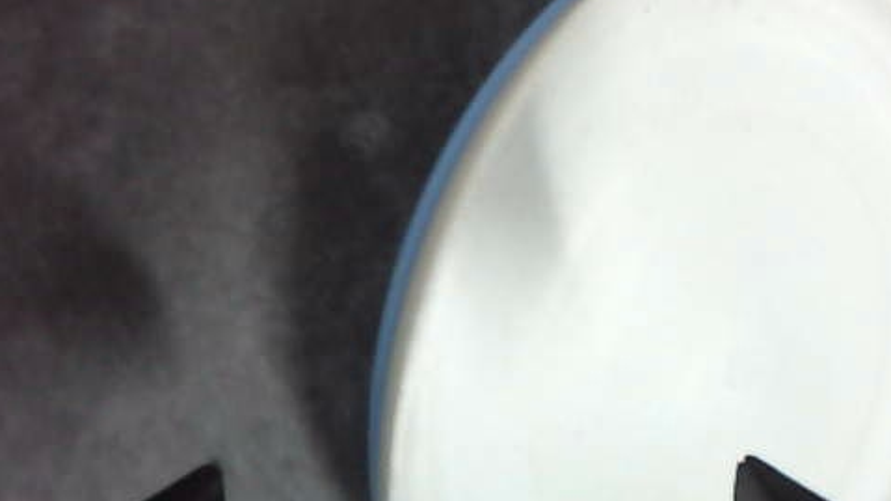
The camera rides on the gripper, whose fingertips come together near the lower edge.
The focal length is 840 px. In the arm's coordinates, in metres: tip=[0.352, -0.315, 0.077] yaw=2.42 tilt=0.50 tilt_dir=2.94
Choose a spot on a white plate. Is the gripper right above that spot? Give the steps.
White plate: pixel (743, 211)
Going straight down, the gripper lands at: (410, 427)
Gap right in the image ≈ 0.082 m
Gap up in the image ≈ 0.037 m
Image right, in the arm's axes = (cos(yaw), sin(yaw)) = (cos(2.42), sin(2.42)) = (-0.751, 0.661)
Image up, in the arm's axes = (-sin(yaw), cos(yaw)) = (-0.661, -0.751)
Move = gap right × image right + gap up × image up = 0.082 × (-0.751, 0.661) + 0.037 × (-0.661, -0.751) = (-0.086, 0.026) m
New position = tip + move = (0.352, -0.315) + (-0.086, 0.026) = (0.266, -0.289) m
Length of the move = √((-0.086)² + 0.026²) = 0.090 m
Lined up (within 0.02 m)? 0.090 ≥ 0.02, so no
